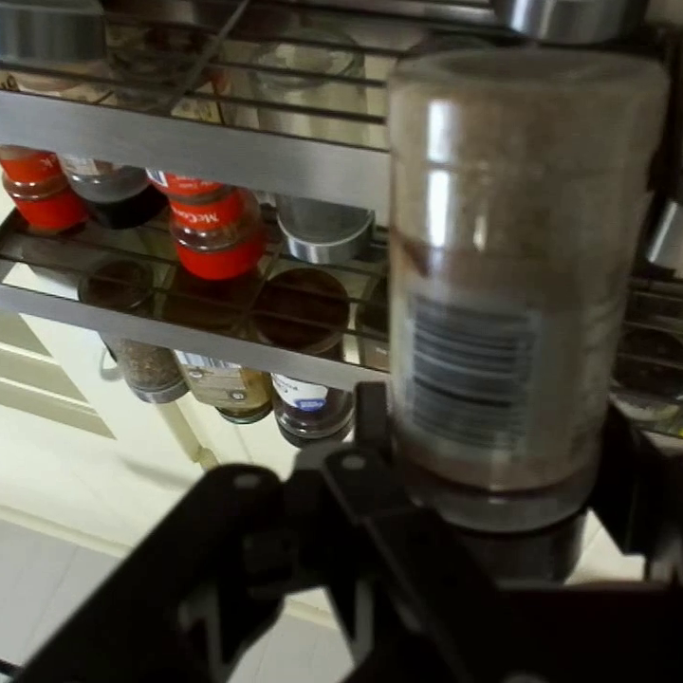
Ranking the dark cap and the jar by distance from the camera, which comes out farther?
the dark cap
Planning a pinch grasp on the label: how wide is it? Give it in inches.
0.9 inches
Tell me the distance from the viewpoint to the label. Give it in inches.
4.8 inches
